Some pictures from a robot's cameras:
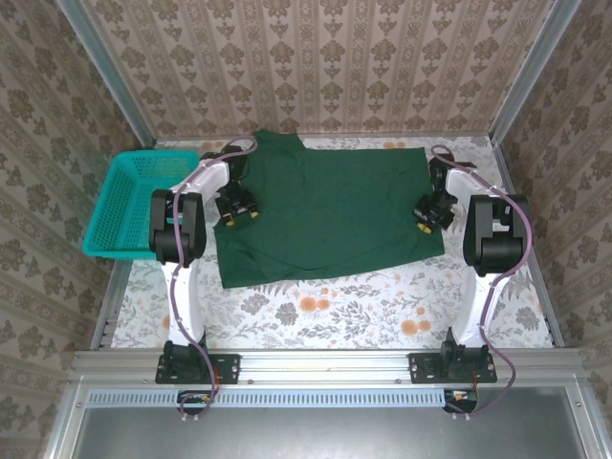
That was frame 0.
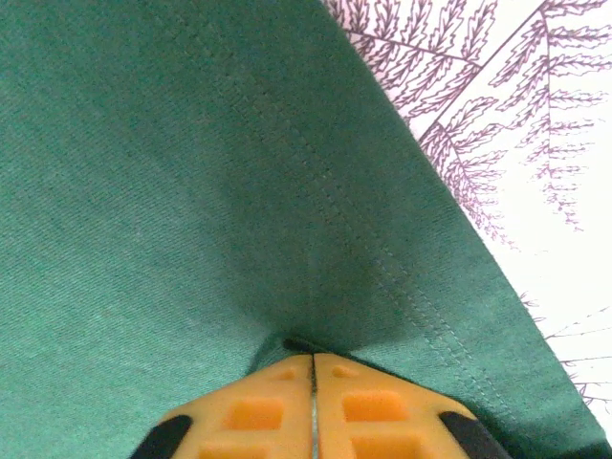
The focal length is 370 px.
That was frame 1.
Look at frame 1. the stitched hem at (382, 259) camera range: 8 cm
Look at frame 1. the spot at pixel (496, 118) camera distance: 7 cm
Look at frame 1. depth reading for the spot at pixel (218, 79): 7 cm
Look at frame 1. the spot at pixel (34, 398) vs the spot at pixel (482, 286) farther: the spot at pixel (34, 398)
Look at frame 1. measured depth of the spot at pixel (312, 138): 7 cm
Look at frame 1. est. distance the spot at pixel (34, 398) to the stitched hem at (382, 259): 11 cm
